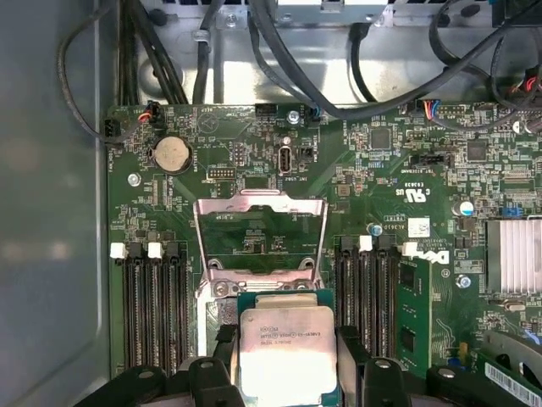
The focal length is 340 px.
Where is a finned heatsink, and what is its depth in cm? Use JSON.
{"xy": [513, 254], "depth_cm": 18.8}
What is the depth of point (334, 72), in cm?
21.3
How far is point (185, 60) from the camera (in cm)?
21.6
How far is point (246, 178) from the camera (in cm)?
19.9
